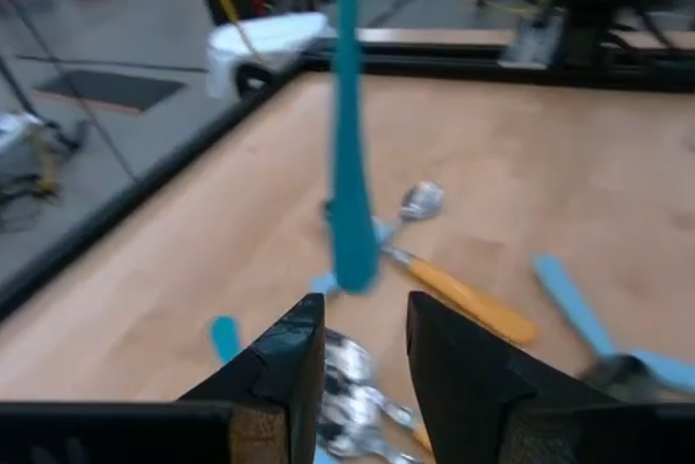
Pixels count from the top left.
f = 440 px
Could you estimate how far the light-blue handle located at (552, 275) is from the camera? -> 29.8cm
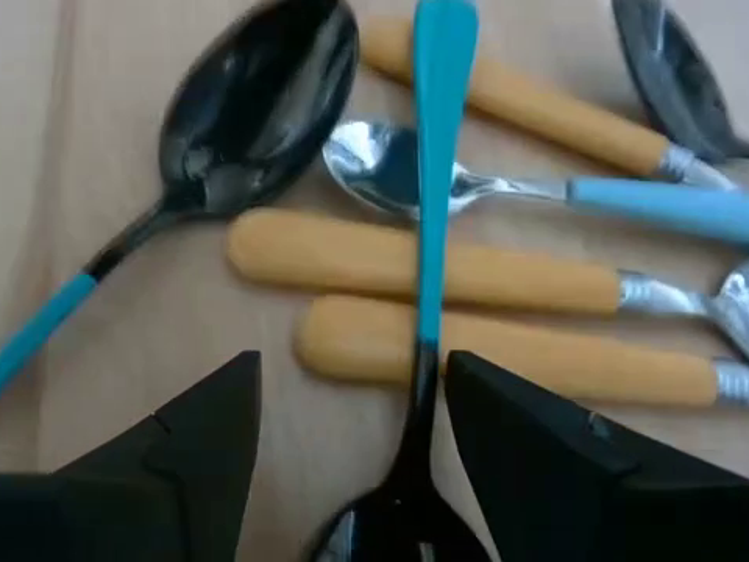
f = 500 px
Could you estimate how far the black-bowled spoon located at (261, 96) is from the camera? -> 12.1cm
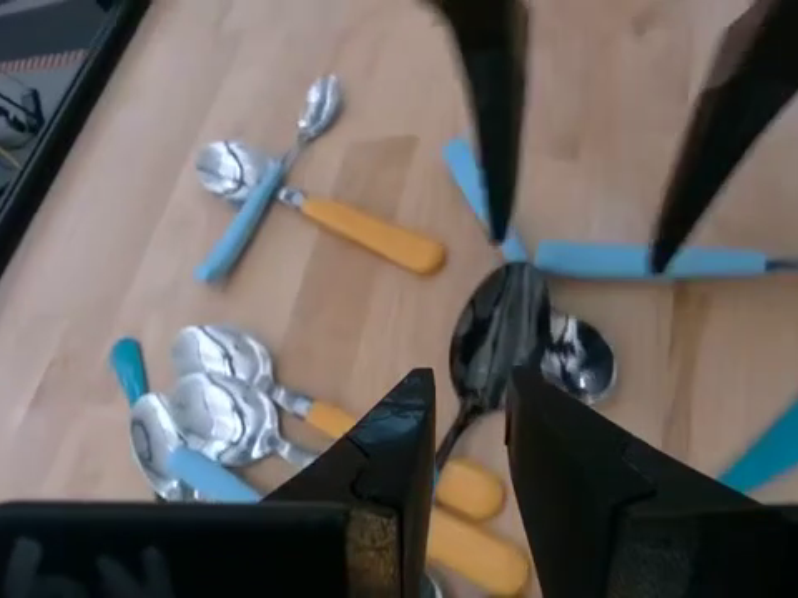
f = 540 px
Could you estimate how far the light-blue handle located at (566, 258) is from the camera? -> 23.7cm
